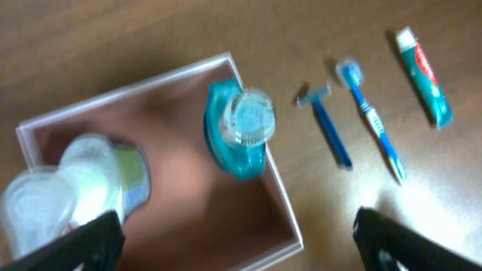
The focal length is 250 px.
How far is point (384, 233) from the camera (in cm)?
7.7
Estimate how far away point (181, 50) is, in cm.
31.8
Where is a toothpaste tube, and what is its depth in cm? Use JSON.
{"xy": [414, 57], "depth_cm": 33.8}
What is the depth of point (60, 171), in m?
0.157
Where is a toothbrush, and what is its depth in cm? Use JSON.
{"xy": [349, 71], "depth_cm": 32.1}
